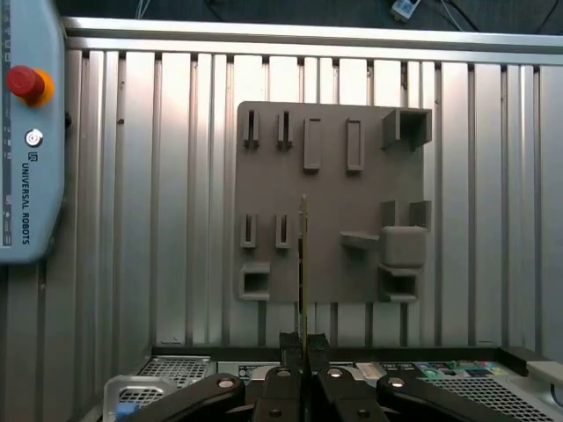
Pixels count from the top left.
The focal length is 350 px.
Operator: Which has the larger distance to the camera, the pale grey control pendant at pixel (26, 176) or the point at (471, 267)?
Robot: For the pale grey control pendant at pixel (26, 176) versus the point at (471, 267), the deeper object is the point at (471, 267).
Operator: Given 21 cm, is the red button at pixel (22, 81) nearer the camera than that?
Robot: no
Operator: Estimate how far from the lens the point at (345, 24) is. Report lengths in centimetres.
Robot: The camera sees the point at (345, 24) at a depth of 124.1 cm.
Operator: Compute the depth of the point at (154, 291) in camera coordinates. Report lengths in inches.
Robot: In this image, the depth of the point at (154, 291) is roughly 14.9 in.
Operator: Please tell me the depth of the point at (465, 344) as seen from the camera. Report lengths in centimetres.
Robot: The point at (465, 344) is at a depth of 39.1 cm.
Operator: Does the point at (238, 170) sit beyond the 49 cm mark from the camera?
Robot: no
